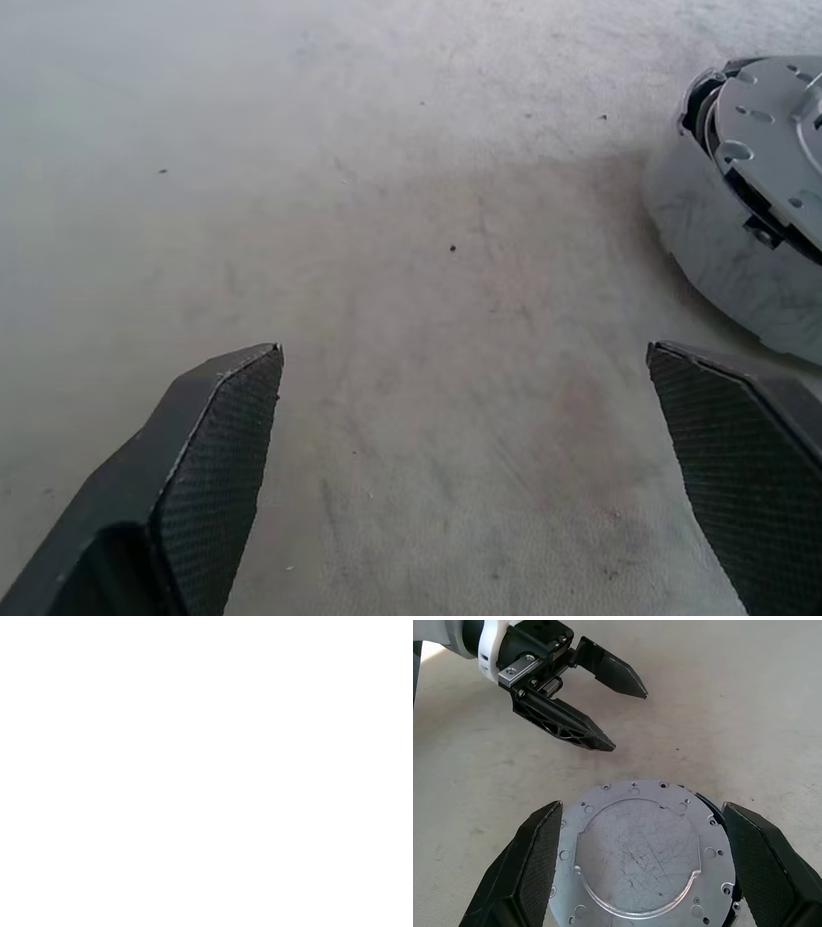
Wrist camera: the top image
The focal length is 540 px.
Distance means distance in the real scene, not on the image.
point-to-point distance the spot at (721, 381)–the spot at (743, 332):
3.8 cm
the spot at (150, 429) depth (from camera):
6.6 cm
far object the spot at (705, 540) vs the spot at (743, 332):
The spot at (743, 332)
